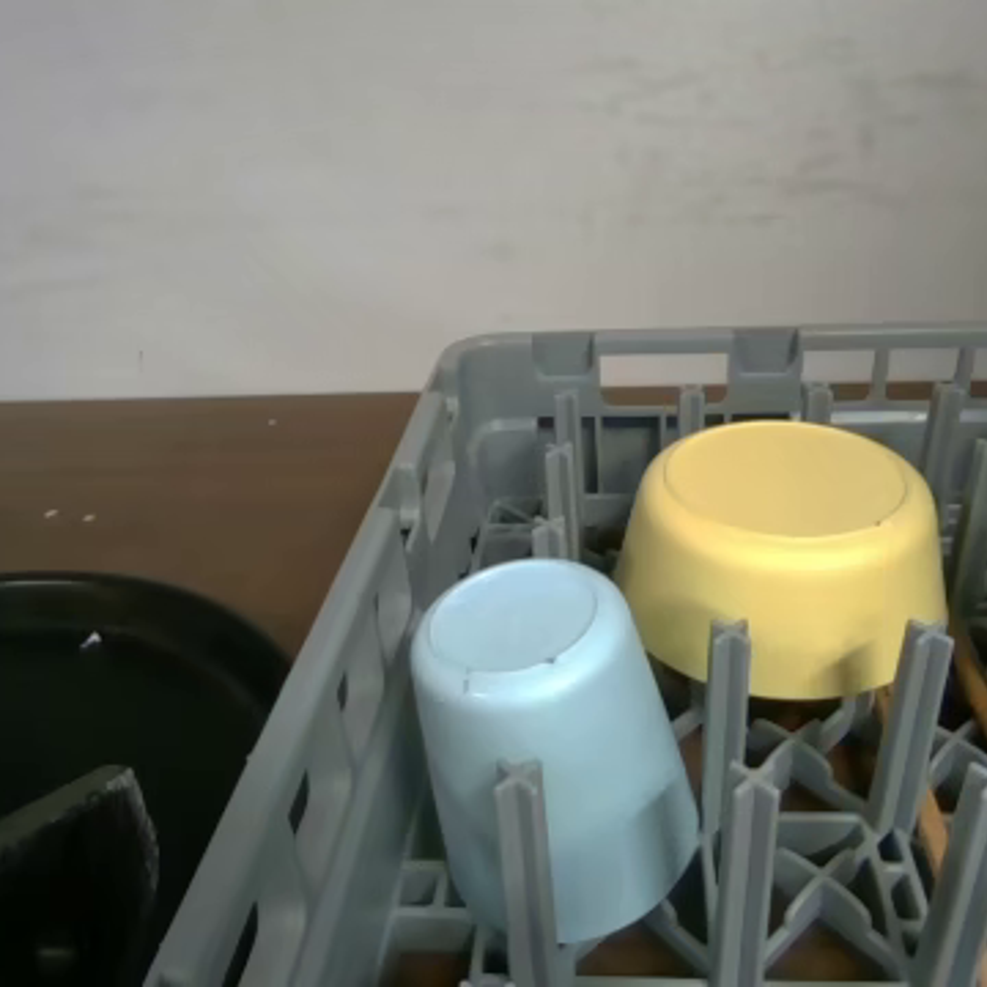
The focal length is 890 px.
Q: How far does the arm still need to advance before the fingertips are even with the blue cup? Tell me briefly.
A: Roughly 9.6 cm ahead of the tips.
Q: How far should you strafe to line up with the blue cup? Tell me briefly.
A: From here, 0.4 cm to the left.
